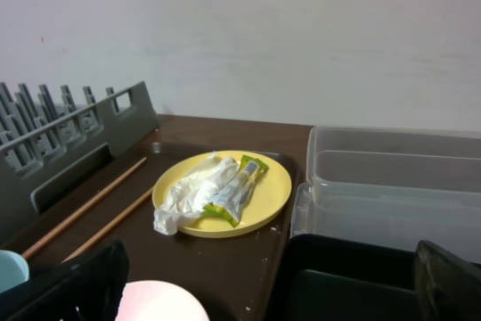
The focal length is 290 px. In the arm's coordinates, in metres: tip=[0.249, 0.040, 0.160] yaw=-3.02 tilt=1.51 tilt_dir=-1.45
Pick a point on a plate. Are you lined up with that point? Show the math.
Plate: at (269, 193)
Going straight down, the gripper lands: below the picture
Error right in the picture ≈ -0.005 m
Error up in the picture ≈ 0.255 m
Picture right, in the arm's axes = (cos(yaw), sin(yaw)) = (cos(-3.02), sin(-3.02)) = (-0.993, -0.121)
Picture up, in the arm's axes = (-sin(yaw), cos(yaw)) = (0.121, -0.993)
Move = error right × picture right + error up × picture up = -0.005 × (-0.993, -0.121) + 0.255 × (0.121, -0.993) = (0.036, -0.253) m
Goal = tip + move = (0.249, 0.040) + (0.036, -0.253) = (0.285, -0.213) m
Length of the move = √(0.036² + (-0.253)²) = 0.256 m
Lined up (within 0.02 m)? 0.256 ≥ 0.02, so no
